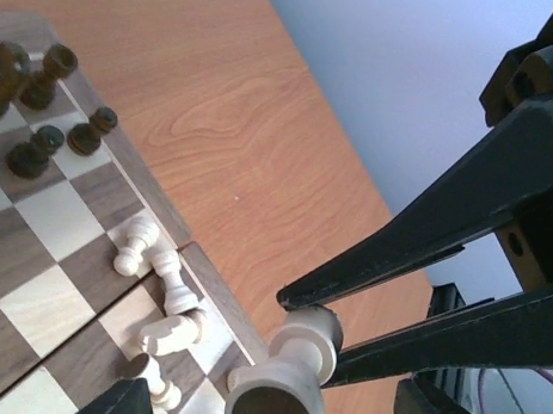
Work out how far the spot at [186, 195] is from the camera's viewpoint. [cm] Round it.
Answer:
32 centimetres
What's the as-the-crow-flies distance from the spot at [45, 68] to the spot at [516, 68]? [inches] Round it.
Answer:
7 inches
